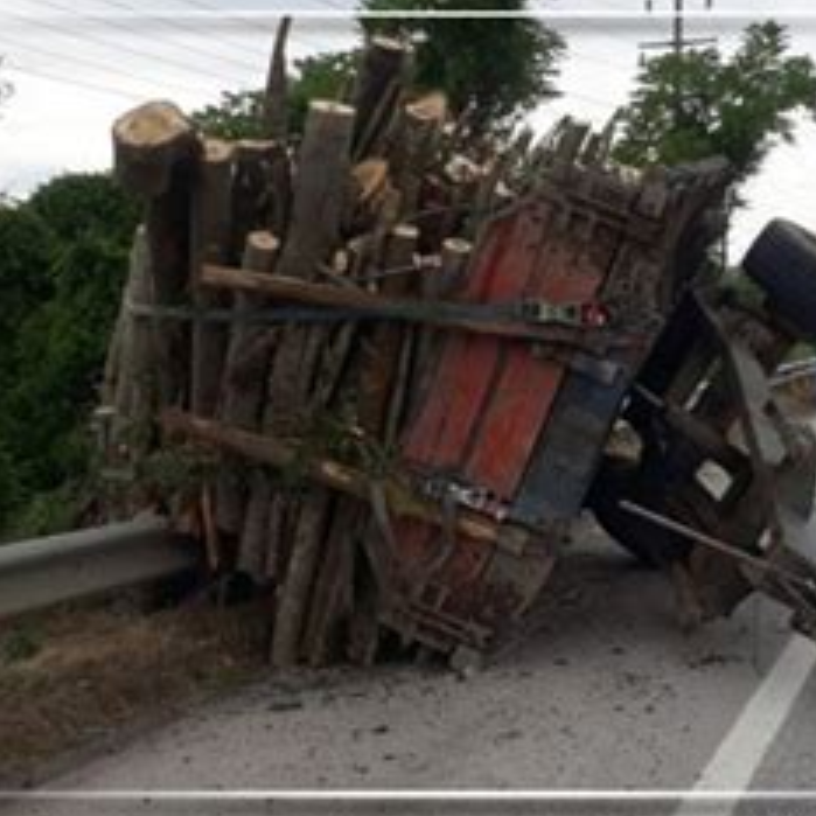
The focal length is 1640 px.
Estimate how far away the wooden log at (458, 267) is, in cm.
665.6
